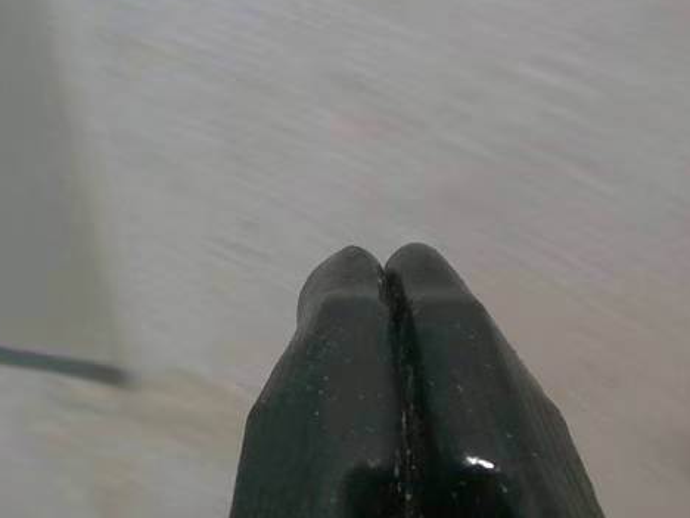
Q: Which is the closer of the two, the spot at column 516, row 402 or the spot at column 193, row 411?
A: the spot at column 516, row 402
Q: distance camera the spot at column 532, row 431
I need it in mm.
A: Roughly 61 mm.
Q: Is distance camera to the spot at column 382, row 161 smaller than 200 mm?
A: Yes.
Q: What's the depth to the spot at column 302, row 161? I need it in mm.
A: I'd estimate 162 mm.
